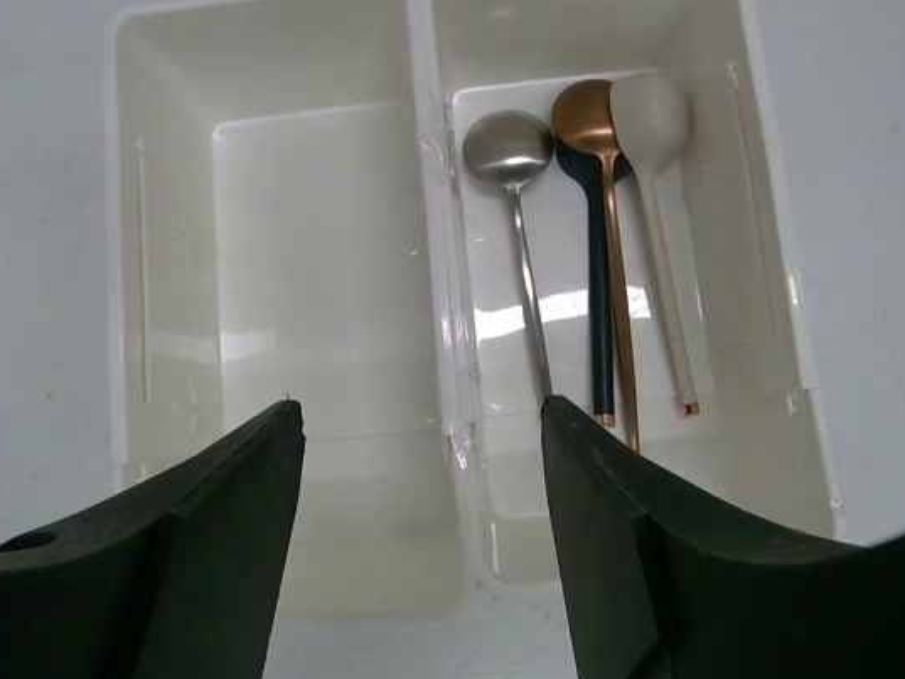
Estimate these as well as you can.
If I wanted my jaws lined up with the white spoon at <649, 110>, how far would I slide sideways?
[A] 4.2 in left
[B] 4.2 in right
B
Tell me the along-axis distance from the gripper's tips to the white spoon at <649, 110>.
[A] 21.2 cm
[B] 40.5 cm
A
